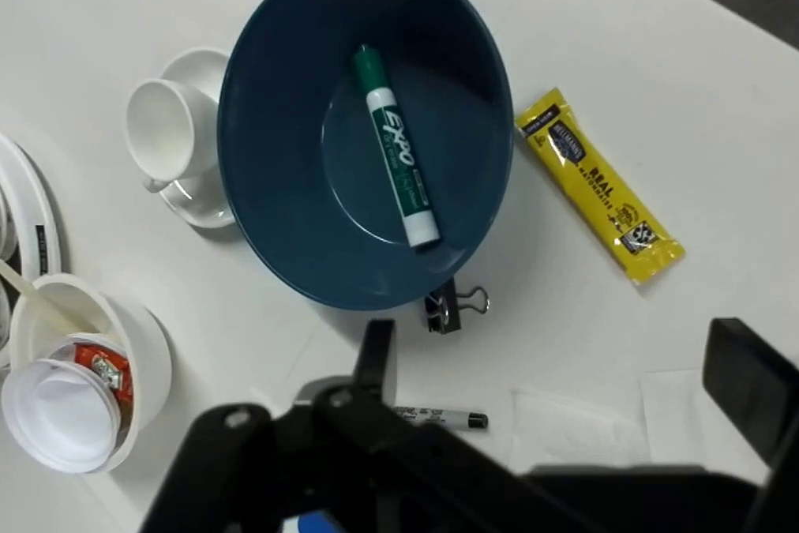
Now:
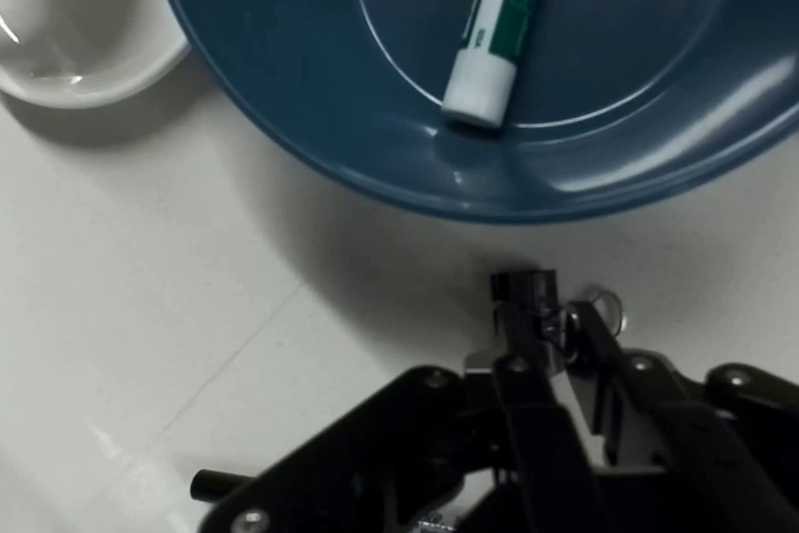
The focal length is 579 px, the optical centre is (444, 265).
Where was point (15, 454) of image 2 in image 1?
[222, 404]
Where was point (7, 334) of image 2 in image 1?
[209, 342]
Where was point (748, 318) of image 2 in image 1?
[545, 286]
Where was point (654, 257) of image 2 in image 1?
[496, 260]
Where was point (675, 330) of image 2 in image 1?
[512, 297]
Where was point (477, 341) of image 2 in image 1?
[422, 316]
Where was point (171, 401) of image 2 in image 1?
[288, 367]
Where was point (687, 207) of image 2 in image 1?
[506, 232]
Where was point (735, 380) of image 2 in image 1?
on the gripper
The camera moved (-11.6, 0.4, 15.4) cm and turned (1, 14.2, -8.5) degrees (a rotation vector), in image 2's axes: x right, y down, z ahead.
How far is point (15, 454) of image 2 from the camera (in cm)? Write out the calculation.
Same point in image 1: (222, 404)
Lens distortion: small
Without the rotation = (222, 404) rotated by (-1, -14.2, 8.5) degrees = (12, 385)
Parallax in y = 385 − 454 = -69 px
Pixels from centre = 385 − 265 = 120 px
Depth = (focal length × move down − pixels from centre × move ahead) / parallax = (579 × 0.4 − 120 × 15.4) / (-69) = (231.6 − 1848) / (-69) = -1616.4 / (-69) = 23.4 cm
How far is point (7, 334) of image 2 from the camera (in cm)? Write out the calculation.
Same point in image 1: (209, 342)
Lens distortion: small
Without the rotation = (209, 342) rotated by (-1, -14.2, 8.5) degrees = (7, 312)
Parallax in y = 312 − 334 = -22 px
Pixels from centre = 312 − 265 = 47 px
Depth = (focal length × move down − pixels from centre × move ahead) / parallax = (579 × 0.4 − 47 × 15.4) / (-22) = (231.6 − 723.8) / (-22) = -492.2 / (-22) = 22.4 cm
